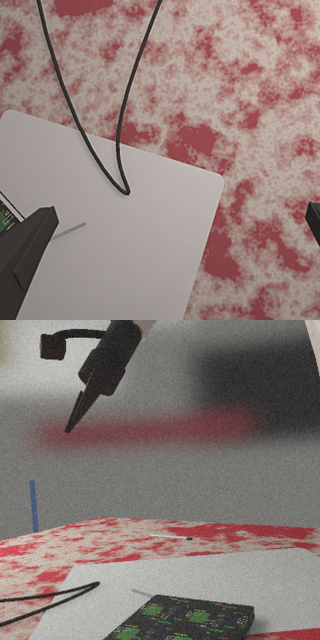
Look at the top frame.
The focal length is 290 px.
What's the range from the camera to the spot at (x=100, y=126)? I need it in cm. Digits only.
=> 37.7
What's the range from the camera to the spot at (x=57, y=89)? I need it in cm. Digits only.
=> 38.6
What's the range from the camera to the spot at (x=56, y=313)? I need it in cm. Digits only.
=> 37.8
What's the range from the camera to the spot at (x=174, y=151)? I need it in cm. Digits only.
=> 36.3
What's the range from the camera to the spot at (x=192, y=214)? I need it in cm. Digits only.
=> 35.7
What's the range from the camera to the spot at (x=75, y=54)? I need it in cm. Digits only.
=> 38.4
